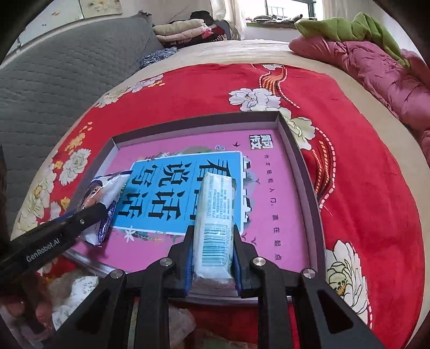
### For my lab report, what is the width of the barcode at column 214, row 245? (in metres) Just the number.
0.014

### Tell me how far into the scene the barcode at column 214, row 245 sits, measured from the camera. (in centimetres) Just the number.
8.9

